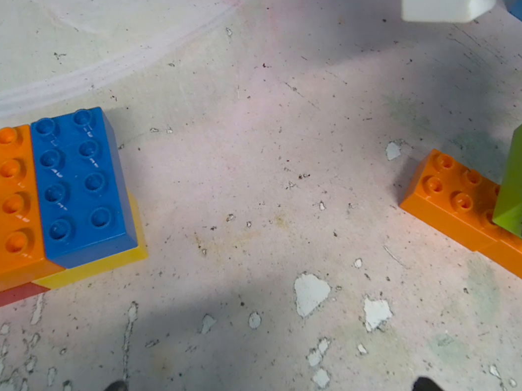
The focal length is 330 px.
Could the gripper sweep through the whole right half of the photo and hit the block near (1, 253)? no
When the wrist drifts left in the image from above the block near (1, 253), is it going toward or away from the blue brick near (84, 199)? away from
